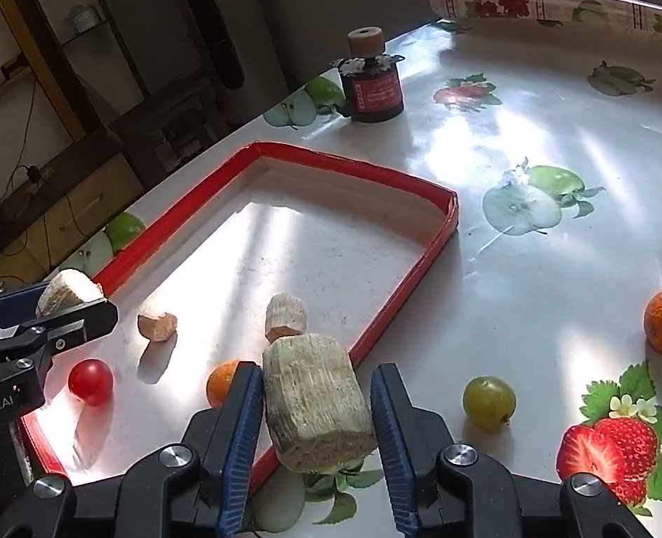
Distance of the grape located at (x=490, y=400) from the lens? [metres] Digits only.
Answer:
0.187
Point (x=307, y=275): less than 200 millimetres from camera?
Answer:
No
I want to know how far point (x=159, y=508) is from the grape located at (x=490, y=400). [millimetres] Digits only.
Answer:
165
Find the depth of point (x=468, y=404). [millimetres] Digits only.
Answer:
196
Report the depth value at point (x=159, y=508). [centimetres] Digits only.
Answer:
6.0
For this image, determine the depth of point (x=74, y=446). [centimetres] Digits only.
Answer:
23.6
